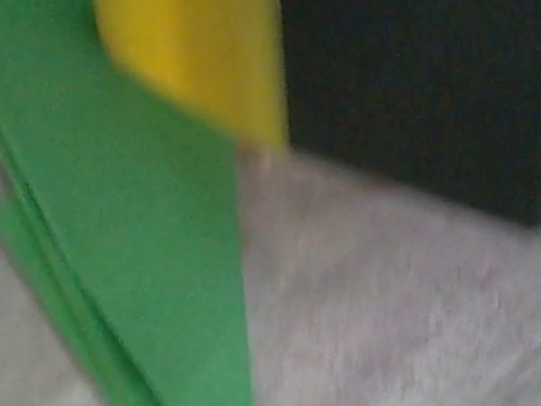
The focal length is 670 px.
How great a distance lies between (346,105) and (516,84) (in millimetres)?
18

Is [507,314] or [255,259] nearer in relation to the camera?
[255,259]

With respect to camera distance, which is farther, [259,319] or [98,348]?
[259,319]

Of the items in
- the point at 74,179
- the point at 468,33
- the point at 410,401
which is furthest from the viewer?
the point at 410,401

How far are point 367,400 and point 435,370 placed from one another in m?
0.026

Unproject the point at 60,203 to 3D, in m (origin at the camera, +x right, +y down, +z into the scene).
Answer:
(-0.031, 0.000, 0.104)

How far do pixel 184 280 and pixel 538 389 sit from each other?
0.142 meters

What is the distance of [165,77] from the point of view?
91 mm

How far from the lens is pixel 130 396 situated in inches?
4.52

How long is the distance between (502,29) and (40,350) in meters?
0.080

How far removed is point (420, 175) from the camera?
0.252 feet

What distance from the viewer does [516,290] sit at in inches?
7.52

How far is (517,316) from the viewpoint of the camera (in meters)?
0.194

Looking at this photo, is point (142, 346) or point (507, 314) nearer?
point (142, 346)

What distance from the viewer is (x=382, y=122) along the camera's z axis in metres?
0.075

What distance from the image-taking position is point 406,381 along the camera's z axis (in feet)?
0.535

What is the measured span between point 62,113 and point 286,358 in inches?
2.61

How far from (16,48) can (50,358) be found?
46mm

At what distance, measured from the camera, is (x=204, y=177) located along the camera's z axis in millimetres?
119

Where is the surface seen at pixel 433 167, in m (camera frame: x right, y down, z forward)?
(0.019, -0.004, 0.076)

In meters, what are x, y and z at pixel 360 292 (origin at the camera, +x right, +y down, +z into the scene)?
(0.020, 0.020, 0.148)

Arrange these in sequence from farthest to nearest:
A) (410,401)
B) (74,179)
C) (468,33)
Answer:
(410,401) → (74,179) → (468,33)

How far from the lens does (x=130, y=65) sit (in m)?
0.097
